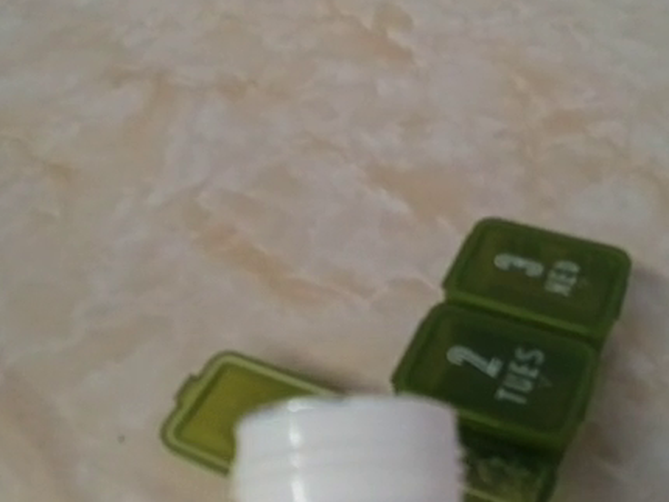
Quick one: how much further out is the spot at pixel 106,223 than the spot at pixel 551,361? Tell me briefly. Answer: Estimated 4 inches.
If I drew a straight line from the spot at pixel 655,24 to the spot at pixel 472,291, how long would it be? Tell me briefly. Answer: approx 7 inches
So how far away from us is the spot at pixel 297,67 in this picture? Tell me briefly. Answer: Close to 12 inches.
The spot at pixel 458,345 — depth? Tell me briefly. Answer: Maybe 7 inches.
Which lies at a shorter distance from the camera: the spot at pixel 472,291 or the spot at pixel 655,24? Answer in a sentence. Answer: The spot at pixel 472,291 is closer.
